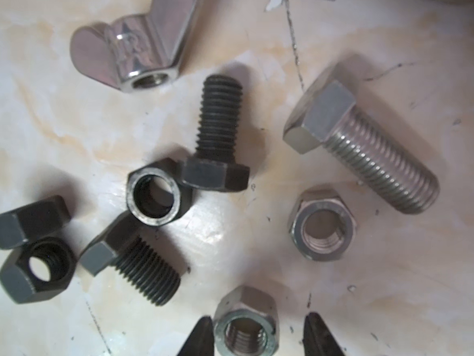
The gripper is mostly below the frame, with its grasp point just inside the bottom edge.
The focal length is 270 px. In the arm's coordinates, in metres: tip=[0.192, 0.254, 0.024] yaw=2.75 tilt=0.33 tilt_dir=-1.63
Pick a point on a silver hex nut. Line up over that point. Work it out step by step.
Silver hex nut: pixel (247, 329)
Going straight down, the gripper lands at: (264, 325)
Offset right in the picture: about -0.008 m
Offset up in the picture: about -0.008 m
Picture right, in the arm's axes = (cos(yaw), sin(yaw)) = (cos(2.75), sin(2.75)) = (-0.924, 0.382)
Picture up, in the arm's axes = (-sin(yaw), cos(yaw)) = (-0.382, -0.924)
Move = offset right * picture right + offset up * picture up = -0.008 * (-0.924, 0.382) + (-0.008) * (-0.382, -0.924) = (0.010, 0.004) m
Goal = tip + move = (0.192, 0.254) + (0.010, 0.004) = (0.202, 0.258) m
Length of the move = sqrt(0.010^2 + 0.004^2) = 0.011 m
Lined up already (within 0.02 m)? 0.011 < 0.02, so yes
